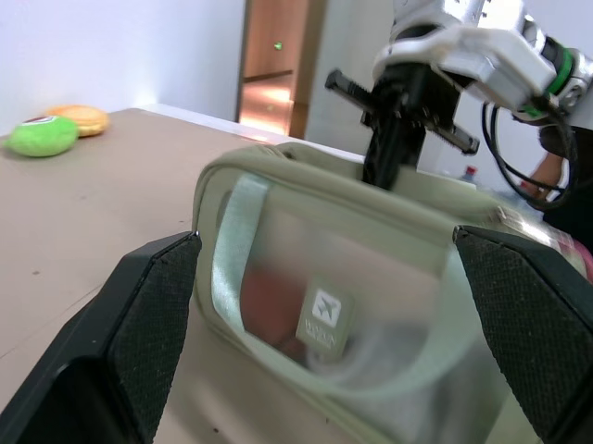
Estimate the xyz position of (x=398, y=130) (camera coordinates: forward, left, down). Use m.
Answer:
(0.249, -0.068, -0.061)

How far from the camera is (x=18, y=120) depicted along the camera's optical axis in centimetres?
60.6

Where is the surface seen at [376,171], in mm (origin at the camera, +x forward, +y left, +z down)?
(257, -54, -35)

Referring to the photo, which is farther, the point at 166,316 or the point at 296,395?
the point at 296,395

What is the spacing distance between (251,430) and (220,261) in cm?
11.2

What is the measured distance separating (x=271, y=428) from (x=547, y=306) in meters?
0.218

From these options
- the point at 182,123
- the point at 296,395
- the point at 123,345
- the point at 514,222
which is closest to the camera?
the point at 123,345

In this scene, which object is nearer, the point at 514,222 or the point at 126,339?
the point at 126,339

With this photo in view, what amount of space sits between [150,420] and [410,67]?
9.14 inches

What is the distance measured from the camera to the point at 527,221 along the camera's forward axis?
6.63 inches

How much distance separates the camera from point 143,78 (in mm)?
848

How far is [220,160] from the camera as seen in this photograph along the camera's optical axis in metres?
0.251

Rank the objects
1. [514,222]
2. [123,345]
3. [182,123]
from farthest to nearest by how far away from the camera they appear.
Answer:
[182,123]
[514,222]
[123,345]

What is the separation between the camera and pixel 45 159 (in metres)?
0.534

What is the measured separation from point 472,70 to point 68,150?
1.961 feet

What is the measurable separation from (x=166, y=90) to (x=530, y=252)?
3.299 ft

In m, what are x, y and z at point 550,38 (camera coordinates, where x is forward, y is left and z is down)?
(0.302, -0.209, -0.152)

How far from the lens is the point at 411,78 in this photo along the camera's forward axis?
230 millimetres

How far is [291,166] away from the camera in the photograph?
0.728 feet

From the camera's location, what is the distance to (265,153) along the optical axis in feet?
0.813

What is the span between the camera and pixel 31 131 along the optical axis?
0.514 meters

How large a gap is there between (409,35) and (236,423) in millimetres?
282

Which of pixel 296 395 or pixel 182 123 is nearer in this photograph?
pixel 296 395
